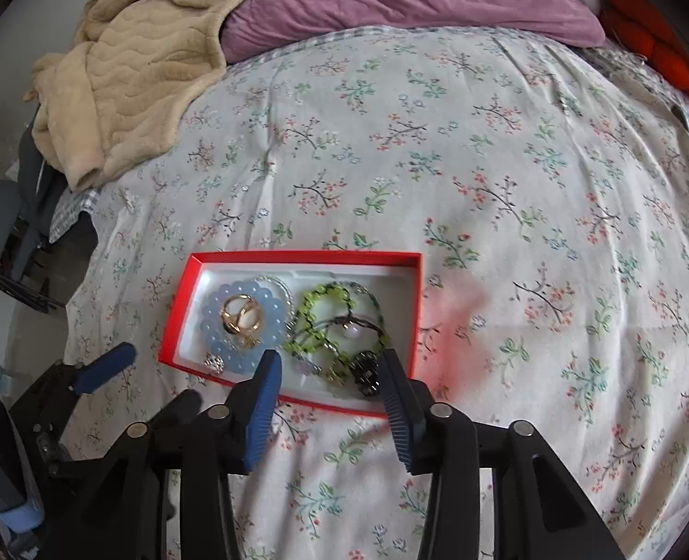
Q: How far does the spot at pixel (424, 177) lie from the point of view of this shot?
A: 26.7 cm
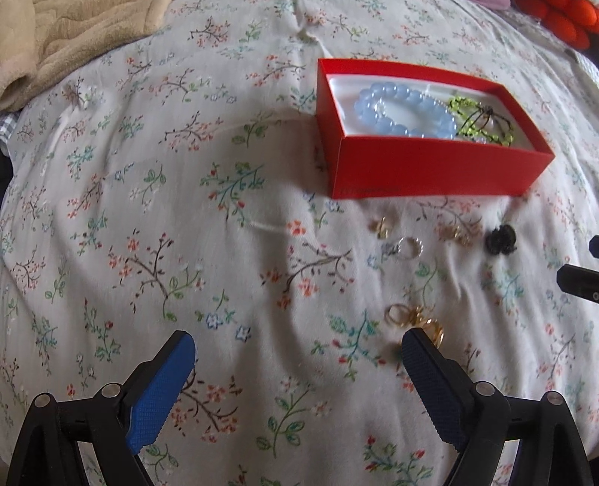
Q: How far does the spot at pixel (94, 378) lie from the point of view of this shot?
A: 13.8 cm
